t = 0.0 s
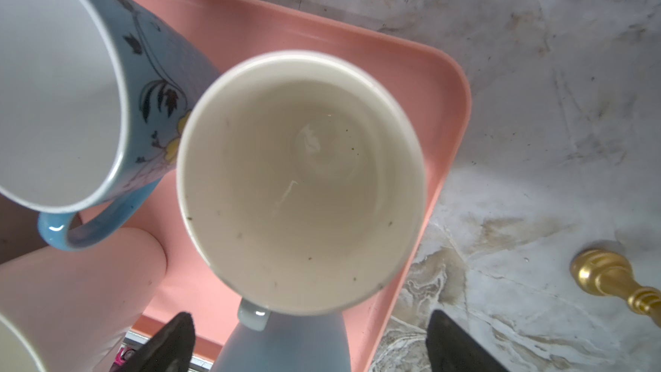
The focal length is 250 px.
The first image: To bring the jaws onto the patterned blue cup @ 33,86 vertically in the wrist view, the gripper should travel 7 centimeters up.
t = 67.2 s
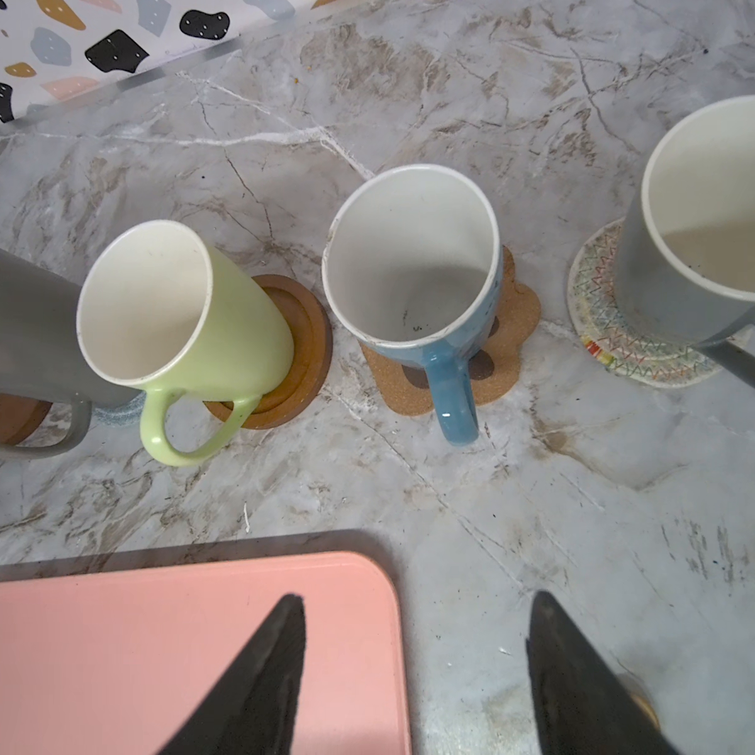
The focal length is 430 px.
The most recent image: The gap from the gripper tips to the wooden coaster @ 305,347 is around 23 centimeters.
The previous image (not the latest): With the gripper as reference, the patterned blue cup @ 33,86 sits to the left.
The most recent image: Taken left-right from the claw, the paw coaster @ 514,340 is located 7 centimeters right.
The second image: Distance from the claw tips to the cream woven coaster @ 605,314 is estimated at 22 centimeters.
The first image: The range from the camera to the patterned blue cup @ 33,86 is 12 centimeters.
